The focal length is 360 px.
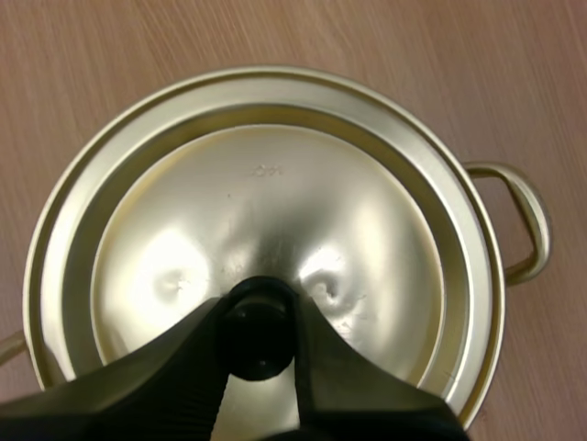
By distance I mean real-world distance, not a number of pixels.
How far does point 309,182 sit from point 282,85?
0.135 feet

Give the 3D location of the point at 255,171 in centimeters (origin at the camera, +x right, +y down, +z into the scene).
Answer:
(-1.9, -2.0, 15.0)

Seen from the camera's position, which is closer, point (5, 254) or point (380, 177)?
point (380, 177)

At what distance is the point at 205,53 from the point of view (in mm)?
217

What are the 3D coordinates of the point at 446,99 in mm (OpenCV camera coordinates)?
(96, -79, 233)

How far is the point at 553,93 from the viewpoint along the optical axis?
9.53 inches

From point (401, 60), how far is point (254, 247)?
165 millimetres

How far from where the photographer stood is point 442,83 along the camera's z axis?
23.4 cm

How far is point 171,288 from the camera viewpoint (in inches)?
5.84

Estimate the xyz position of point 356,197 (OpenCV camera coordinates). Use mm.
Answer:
(24, -9, 150)

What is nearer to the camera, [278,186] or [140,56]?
[278,186]

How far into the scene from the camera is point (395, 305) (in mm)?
150

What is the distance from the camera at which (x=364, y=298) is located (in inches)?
5.91

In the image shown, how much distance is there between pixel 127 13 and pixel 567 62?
11.46 inches

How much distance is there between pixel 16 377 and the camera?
7.63 inches

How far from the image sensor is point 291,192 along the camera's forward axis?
0.493 ft

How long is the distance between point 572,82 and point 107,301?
31.3 centimetres

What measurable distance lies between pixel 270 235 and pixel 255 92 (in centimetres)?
5.9

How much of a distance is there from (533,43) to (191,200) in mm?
253

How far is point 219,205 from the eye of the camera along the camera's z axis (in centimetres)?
15.0

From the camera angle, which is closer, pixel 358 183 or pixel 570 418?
pixel 358 183
